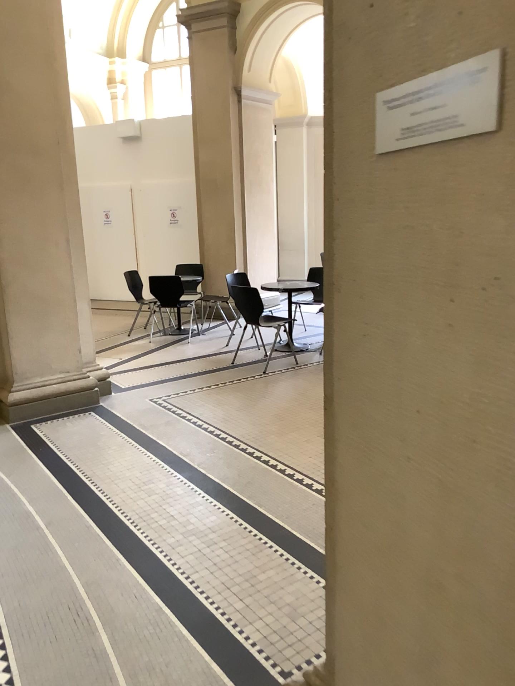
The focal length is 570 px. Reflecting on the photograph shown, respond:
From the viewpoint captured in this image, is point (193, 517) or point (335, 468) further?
point (193, 517)

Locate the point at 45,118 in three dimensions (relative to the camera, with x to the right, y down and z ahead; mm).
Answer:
(-1558, -1633, 4160)

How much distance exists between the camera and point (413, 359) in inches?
32.4

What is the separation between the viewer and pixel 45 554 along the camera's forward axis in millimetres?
2549

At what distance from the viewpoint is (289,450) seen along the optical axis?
11.9 feet

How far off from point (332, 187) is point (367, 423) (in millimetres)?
463

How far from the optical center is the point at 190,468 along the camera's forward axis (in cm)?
339

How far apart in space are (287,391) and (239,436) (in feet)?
3.14

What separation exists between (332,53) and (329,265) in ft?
1.24

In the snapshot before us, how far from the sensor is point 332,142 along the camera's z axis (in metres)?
1.08

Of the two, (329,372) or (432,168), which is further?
(329,372)

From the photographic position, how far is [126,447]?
147 inches

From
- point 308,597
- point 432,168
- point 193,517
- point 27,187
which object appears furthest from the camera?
point 27,187

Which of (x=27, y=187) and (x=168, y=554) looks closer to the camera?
(x=168, y=554)

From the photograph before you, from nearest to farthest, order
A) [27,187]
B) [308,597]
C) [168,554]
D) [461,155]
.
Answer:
1. [461,155]
2. [308,597]
3. [168,554]
4. [27,187]

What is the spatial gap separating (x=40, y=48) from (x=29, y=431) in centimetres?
275

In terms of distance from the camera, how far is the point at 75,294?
178 inches

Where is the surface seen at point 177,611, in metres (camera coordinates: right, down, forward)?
(-0.31, 1.02, 2.15)

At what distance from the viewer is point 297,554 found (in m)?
2.48

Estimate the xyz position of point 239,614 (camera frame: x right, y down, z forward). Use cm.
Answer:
(-7, 102, 213)

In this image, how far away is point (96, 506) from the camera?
116 inches

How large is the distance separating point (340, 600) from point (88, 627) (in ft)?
4.31

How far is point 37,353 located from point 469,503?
4168 mm
